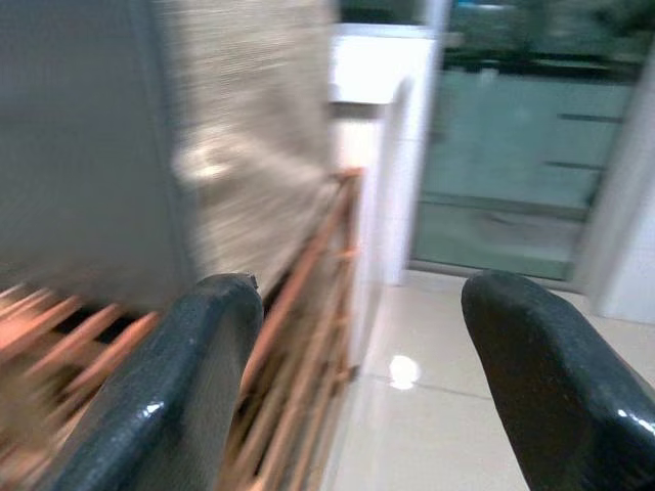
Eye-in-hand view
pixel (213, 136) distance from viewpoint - 30.3cm
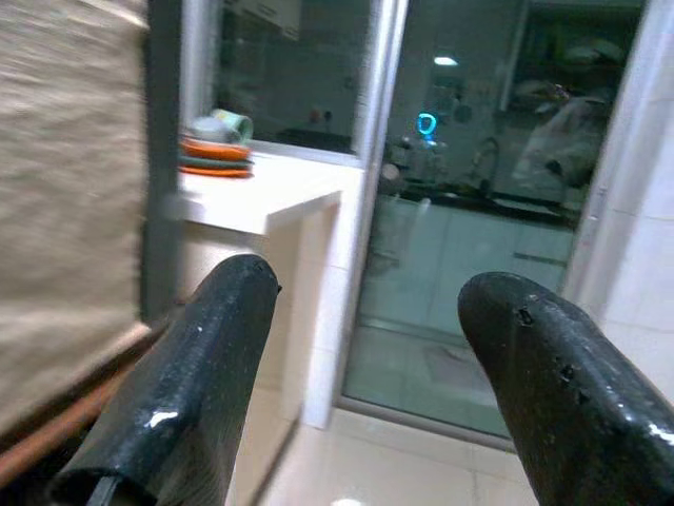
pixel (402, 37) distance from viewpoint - 116.0cm
